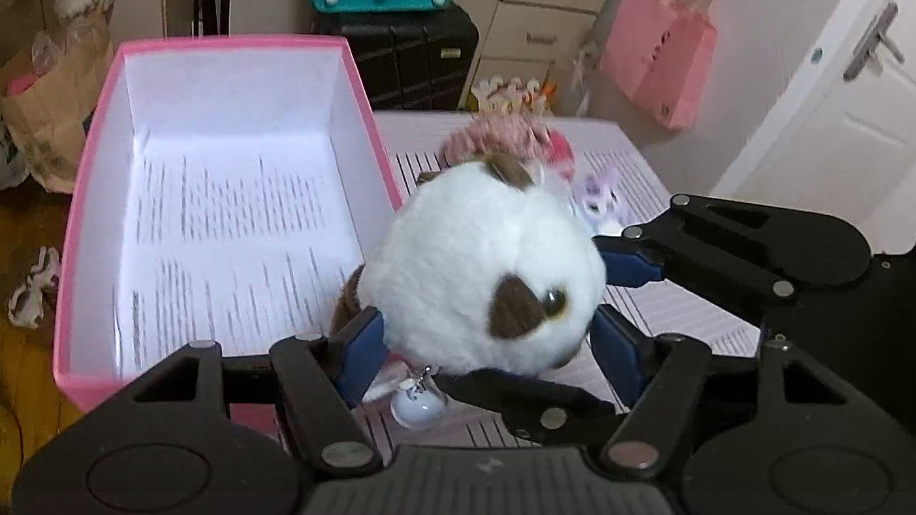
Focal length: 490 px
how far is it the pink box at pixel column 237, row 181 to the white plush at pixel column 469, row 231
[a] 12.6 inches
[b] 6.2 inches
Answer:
[a] 12.6 inches
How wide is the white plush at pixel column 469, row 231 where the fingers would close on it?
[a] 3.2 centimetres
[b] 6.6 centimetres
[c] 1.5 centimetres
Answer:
[b] 6.6 centimetres
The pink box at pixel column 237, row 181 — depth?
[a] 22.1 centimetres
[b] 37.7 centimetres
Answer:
[b] 37.7 centimetres
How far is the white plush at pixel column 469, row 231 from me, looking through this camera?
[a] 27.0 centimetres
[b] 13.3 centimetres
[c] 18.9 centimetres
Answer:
[b] 13.3 centimetres
